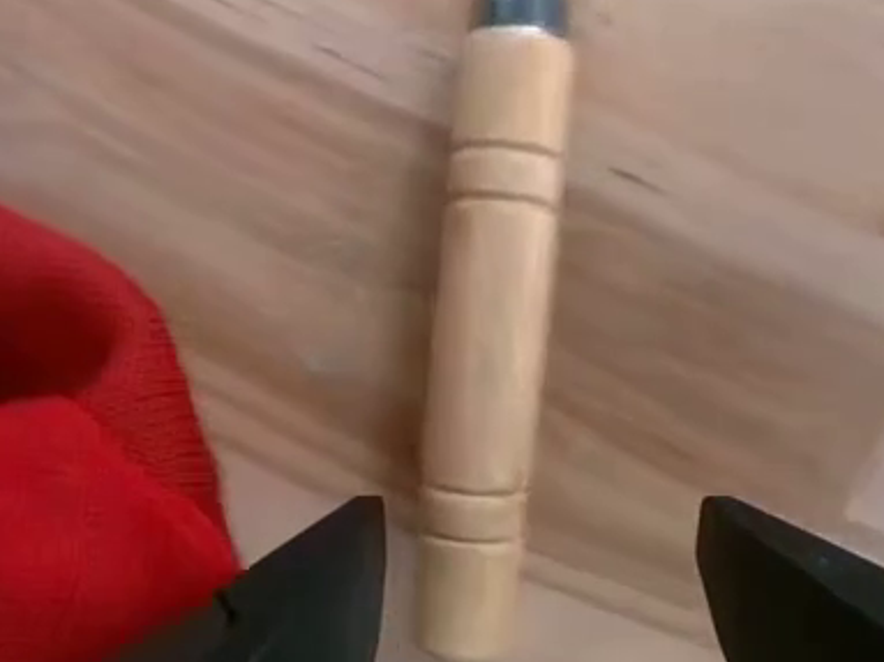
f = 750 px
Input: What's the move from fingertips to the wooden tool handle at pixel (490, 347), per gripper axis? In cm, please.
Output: 1.0 centimeters left, 2.2 centimeters up and 1.7 centimeters forward in the gripper frame.
